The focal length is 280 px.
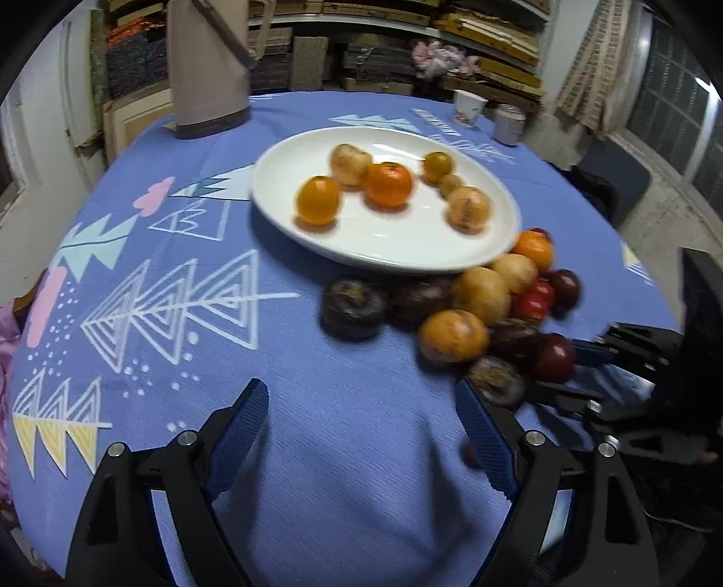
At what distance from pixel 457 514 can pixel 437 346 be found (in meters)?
0.097

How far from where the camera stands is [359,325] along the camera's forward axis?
0.522ft

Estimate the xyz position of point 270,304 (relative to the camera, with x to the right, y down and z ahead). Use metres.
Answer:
(-0.062, -0.002, 0.180)

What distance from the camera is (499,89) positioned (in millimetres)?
1062

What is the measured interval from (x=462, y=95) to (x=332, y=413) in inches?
25.71

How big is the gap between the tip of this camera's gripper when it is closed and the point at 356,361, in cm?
3.4

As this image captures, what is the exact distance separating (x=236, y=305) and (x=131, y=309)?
0.307 ft

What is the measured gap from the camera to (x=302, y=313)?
0.179m

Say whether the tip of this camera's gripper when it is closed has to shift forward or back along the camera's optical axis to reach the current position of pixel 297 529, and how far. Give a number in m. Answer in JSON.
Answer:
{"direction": "back", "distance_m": 0.028}

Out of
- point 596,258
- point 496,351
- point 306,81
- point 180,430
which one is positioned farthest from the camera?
point 306,81

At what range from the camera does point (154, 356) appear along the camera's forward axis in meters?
0.144

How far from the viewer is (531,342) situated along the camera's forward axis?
0.493 ft

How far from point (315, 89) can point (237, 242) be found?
4.590ft

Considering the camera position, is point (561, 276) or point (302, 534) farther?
point (561, 276)

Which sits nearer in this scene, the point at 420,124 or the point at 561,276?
the point at 561,276

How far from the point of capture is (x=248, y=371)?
15.1 cm

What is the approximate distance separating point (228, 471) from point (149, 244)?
0.234 m

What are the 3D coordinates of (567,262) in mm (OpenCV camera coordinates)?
(240, -53, 258)

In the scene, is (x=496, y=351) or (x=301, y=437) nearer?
(x=301, y=437)

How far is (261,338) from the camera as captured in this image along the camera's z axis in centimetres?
16.4

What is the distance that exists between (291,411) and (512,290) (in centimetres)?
16.2

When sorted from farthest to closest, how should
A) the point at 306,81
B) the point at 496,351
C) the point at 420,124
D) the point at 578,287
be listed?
the point at 306,81
the point at 420,124
the point at 578,287
the point at 496,351

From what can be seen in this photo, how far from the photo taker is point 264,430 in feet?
0.434

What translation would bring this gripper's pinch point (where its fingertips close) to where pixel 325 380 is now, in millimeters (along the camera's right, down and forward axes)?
(-21, 7, 24)

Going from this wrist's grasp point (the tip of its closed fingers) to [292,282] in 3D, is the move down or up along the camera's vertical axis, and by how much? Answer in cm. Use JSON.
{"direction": "up", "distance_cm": 5.2}

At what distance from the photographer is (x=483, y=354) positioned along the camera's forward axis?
156 millimetres

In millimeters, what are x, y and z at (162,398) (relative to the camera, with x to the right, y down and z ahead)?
(-121, 56, 131)
